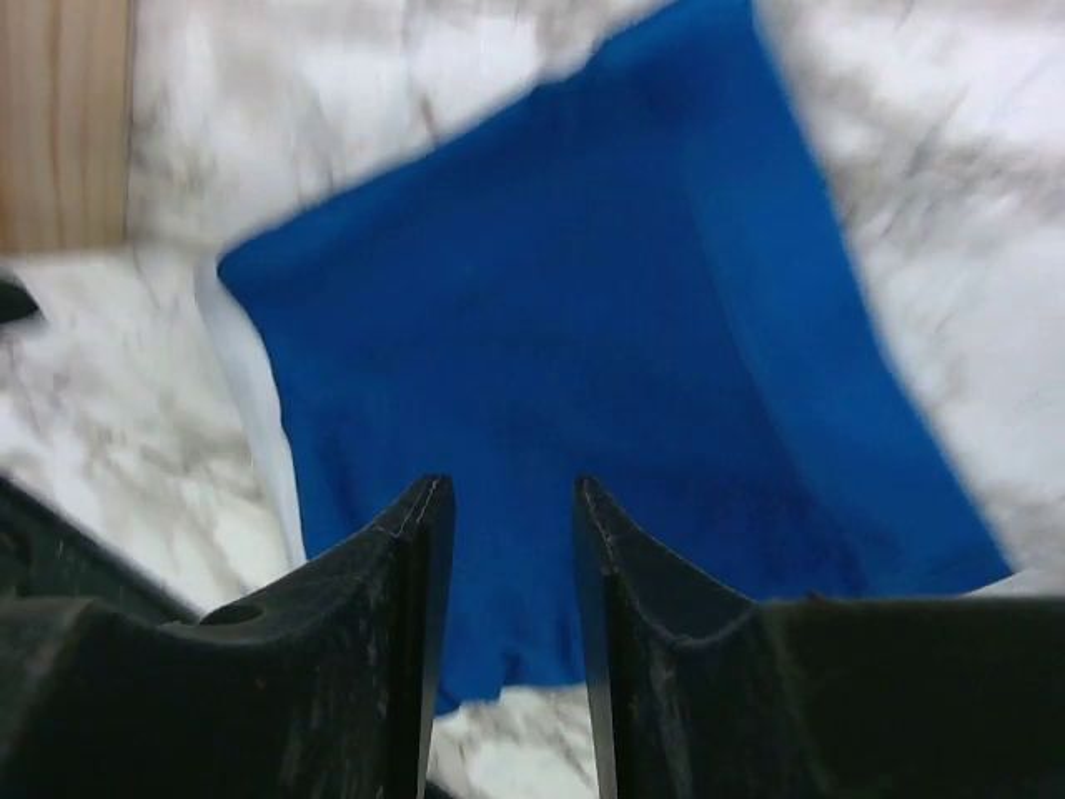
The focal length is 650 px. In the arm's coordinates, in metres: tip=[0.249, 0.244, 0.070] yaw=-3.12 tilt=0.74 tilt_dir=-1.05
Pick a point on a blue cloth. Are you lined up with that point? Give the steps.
Blue cloth: at (604, 287)
Going straight down, the gripper lands at: (581, 437)
Offset right in the picture ≈ 0.007 m
Offset up in the picture ≈ 0.043 m
Picture right, in the arm's axes = (cos(yaw), sin(yaw)) = (cos(-3.12), sin(-3.12)) = (-1.000, -0.022)
Picture up, in the arm's axes = (-sin(yaw), cos(yaw)) = (0.022, -1.000)
Move = offset right × picture right + offset up × picture up = 0.007 × (-1.000, -0.022) + 0.043 × (0.022, -1.000) = (-0.006, -0.043) m
Target = tip + move = (0.249, 0.244) + (-0.006, -0.043) = (0.243, 0.201) m
Distance to move = √((-0.006)² + (-0.043)²) = 0.043 m
Lined up (within 0.02 m)? 0.043 ≥ 0.02, so no
